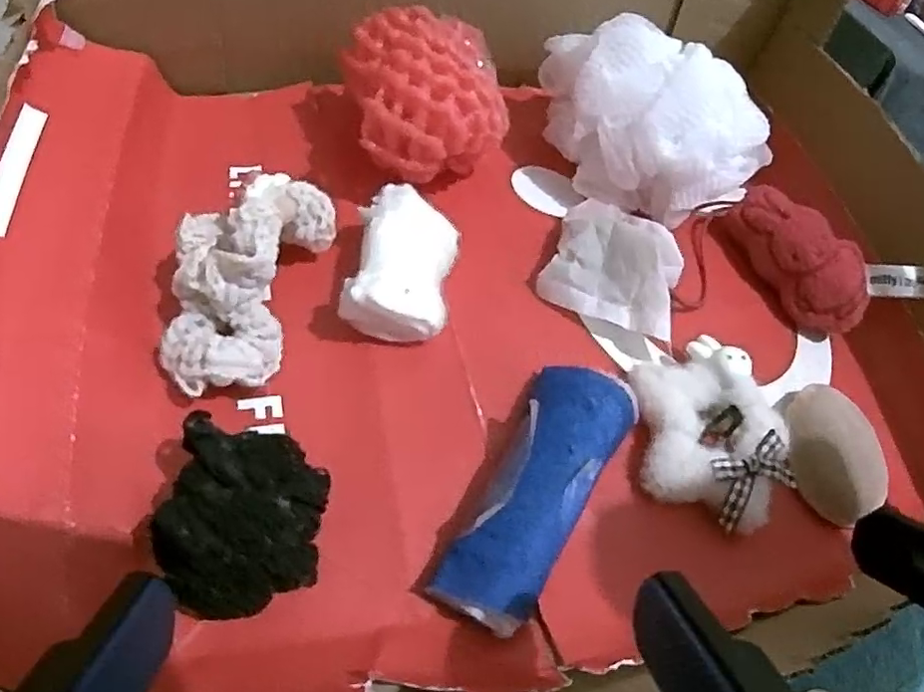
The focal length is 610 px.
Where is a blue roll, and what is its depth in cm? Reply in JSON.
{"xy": [529, 498], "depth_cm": 14.5}
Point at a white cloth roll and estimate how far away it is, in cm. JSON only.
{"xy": [401, 277], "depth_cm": 16.9}
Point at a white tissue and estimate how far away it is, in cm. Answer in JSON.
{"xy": [614, 267], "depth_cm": 18.8}
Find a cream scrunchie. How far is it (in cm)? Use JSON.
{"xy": [231, 292], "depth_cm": 15.6}
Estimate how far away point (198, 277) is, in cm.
15.6
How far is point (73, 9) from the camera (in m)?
0.18
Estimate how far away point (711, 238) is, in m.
0.23
